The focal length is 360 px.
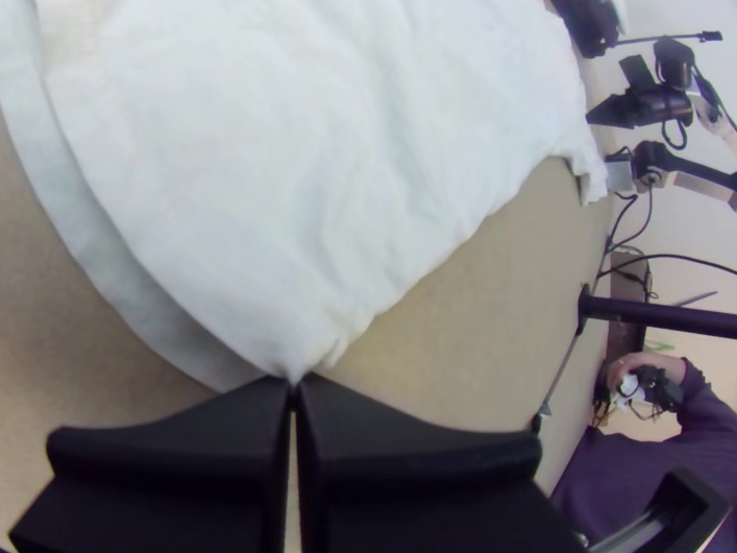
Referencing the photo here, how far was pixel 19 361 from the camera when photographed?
0.223 ft

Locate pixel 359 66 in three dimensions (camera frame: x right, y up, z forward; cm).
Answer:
(0.0, 9.7, 14.7)

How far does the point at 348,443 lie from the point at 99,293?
0.293 ft

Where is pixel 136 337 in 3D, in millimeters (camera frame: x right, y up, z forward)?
(-72, -20, 95)

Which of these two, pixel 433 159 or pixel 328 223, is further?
pixel 433 159

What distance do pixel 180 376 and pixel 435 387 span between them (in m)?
0.141

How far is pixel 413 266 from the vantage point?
172mm

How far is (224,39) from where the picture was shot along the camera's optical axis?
4.13 inches

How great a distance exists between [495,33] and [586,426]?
70.8cm

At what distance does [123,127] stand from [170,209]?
0.032 meters

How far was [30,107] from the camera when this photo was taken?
0.213 feet

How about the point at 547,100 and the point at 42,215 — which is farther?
the point at 547,100

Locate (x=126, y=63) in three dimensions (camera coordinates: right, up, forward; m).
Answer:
(-0.075, 0.073, 0.083)

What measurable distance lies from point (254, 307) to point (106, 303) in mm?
50

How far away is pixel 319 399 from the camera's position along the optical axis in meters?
0.077

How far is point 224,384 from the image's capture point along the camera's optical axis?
116mm

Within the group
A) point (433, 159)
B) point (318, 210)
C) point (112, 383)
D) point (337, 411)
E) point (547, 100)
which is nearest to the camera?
point (337, 411)

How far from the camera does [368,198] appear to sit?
0.494ft

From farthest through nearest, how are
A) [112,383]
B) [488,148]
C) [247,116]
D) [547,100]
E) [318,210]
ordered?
[547,100]
[488,148]
[318,210]
[247,116]
[112,383]

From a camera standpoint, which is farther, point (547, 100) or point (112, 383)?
point (547, 100)

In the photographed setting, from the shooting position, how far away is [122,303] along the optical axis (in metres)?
0.092

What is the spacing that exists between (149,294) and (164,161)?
43 millimetres

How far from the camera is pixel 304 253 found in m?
0.132
